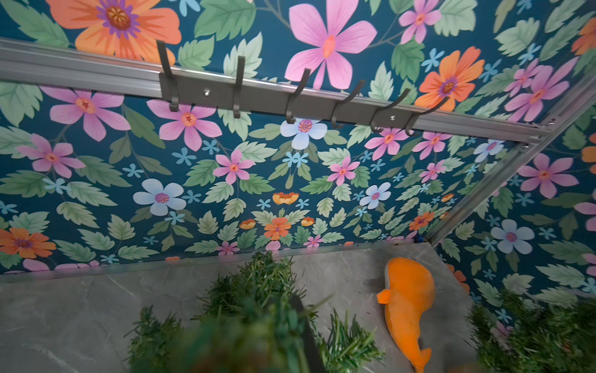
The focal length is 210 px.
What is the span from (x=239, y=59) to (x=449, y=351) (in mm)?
709

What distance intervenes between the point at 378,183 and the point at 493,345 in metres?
0.320

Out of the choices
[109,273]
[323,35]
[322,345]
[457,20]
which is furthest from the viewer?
[109,273]

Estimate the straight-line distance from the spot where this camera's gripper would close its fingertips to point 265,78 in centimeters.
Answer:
28.7

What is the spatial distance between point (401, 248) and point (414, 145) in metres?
0.379

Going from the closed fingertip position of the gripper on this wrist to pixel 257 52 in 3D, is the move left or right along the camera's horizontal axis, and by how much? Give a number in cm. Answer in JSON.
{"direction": "left", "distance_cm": 4.1}

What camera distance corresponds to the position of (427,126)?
38.3cm

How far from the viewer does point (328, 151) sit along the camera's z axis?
0.418m

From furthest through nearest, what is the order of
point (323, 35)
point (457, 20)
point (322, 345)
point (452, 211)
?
1. point (452, 211)
2. point (457, 20)
3. point (323, 35)
4. point (322, 345)

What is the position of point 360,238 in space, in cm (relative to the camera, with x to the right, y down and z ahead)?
(23.4, 15.1, 66.8)

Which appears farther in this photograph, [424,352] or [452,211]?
[452,211]

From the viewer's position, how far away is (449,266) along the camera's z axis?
71.9 centimetres

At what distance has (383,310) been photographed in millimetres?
526

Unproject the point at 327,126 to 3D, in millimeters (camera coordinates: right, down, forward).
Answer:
(71, -105, 378)

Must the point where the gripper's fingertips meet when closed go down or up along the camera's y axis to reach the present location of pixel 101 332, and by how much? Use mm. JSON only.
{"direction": "down", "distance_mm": 195}

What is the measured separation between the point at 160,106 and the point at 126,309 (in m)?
0.377

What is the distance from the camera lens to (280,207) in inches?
19.36

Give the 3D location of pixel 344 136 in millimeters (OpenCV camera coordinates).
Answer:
(109, -93, 402)

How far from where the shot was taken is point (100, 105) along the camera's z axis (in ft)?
0.918

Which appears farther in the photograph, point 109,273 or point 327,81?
point 109,273

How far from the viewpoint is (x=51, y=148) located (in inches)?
11.79

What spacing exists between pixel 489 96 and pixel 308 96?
1.264ft

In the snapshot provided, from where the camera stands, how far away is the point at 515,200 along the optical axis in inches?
21.90

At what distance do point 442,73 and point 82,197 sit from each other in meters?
0.649

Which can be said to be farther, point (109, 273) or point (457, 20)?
point (109, 273)

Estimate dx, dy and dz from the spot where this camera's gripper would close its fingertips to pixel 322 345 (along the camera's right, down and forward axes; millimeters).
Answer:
(29, 74, 81)

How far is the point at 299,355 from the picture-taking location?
0.061 m
